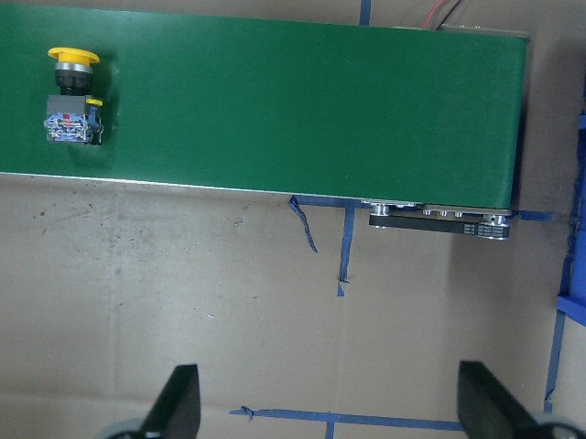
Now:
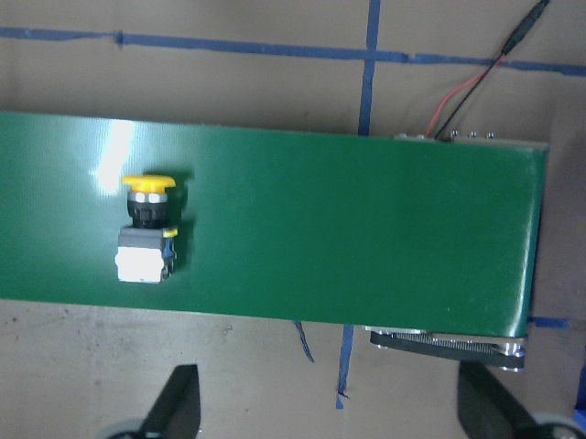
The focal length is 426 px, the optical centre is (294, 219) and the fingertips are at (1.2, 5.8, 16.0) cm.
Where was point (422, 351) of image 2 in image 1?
[416, 227]
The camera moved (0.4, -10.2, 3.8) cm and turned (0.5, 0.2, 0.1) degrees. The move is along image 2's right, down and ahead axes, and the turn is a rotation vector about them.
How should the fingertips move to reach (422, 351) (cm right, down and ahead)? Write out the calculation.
Match in image 1: (416, 227)
Lens distortion: small
Corrected for the turn = (416, 227) rotated by (-0.5, -0.2, -0.1) degrees = (414, 230)
Parallax in y = 230 − 351 = -121 px
Pixels from centre = 230 − 219 = 11 px
Depth = (focal length × move down − pixels from centre × move ahead) / parallax = (426 × (-10.2) − 11 × 3.8) / (-121) = (-4345.2 − 41.8) / (-121) = -4387 / (-121) = 36.3 cm
Right of the camera = (x − centre x) × depth / focal length = (422 − 294) × 36.3 / 426 = 10.9 cm
Down from the camera = (y − centre y) × depth / focal length = (351 − 219) × 36.3 / 426 = 11.2 cm
From the fingertips = (right, down, depth) − fingertips = (10.9, 11.2, 36.3) − (1.2, 5.8, 16.0) = (9.7, 5.4, 20.3) cm
Would the fingertips close on that exact spot? no
